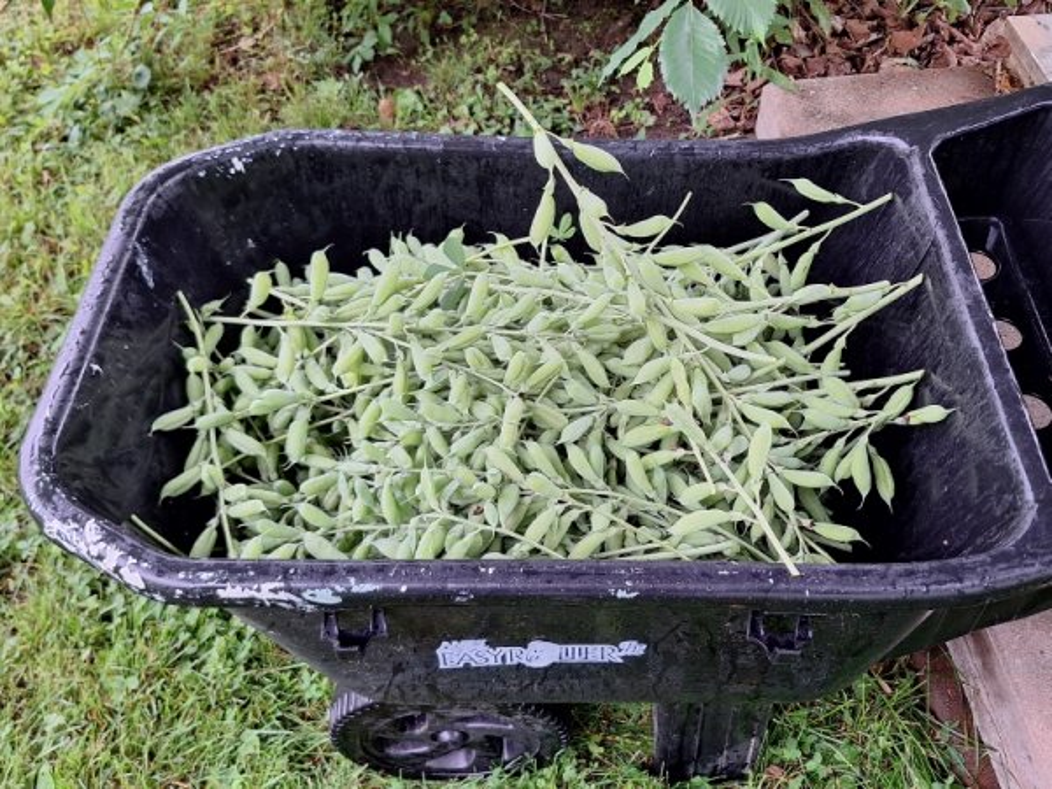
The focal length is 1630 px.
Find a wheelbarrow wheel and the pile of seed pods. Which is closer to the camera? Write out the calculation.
Wheelbarrow wheel: pixel (444, 737), depth ~ 150.0 cm
Pile of seed pods: pixel (540, 397), depth ~ 132.9 cm
Depths: 132.9 < 150.0
Closer to the camera: pile of seed pods
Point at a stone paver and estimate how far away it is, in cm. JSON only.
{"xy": [865, 99], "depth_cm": 185.9}
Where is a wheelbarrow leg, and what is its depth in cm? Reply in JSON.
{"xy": [707, 739], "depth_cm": 147.2}
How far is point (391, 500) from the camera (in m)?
1.291
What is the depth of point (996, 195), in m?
1.519
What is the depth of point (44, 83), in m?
2.281
